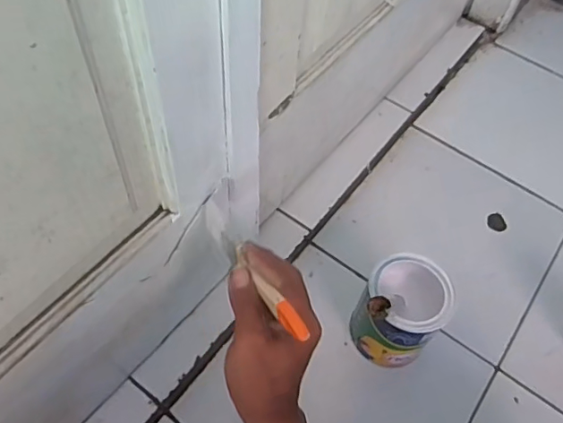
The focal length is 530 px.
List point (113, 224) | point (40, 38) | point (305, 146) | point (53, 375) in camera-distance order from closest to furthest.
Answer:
point (40, 38), point (113, 224), point (53, 375), point (305, 146)

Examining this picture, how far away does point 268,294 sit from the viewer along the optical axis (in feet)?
1.404

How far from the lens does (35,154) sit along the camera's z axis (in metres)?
0.315

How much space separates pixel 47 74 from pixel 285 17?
0.249 meters

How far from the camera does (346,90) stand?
0.719m

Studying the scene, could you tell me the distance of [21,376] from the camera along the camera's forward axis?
0.428 meters

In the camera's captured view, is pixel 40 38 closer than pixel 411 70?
Yes

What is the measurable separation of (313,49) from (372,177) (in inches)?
12.52

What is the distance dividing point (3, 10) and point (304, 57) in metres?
0.364

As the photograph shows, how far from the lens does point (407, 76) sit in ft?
3.123

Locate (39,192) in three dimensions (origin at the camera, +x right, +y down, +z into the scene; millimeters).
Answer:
(-153, -12, 334)

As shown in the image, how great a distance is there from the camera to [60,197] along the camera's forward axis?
1.161 ft

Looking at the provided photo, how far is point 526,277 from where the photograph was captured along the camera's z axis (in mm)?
767

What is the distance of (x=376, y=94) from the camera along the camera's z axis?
87.5 centimetres

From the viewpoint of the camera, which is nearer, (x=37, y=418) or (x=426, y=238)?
(x=37, y=418)

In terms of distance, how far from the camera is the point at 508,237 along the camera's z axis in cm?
80.9

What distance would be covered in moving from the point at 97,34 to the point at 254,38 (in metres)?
0.141

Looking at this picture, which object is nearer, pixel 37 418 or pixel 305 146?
pixel 37 418

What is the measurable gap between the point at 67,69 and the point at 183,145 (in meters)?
0.149

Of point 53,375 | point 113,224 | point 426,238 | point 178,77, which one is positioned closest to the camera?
point 178,77

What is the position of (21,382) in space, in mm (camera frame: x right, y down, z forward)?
(-213, 140, 432)

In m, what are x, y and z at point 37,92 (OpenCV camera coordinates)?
(-0.135, -0.066, 0.292)

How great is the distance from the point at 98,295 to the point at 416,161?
586 millimetres
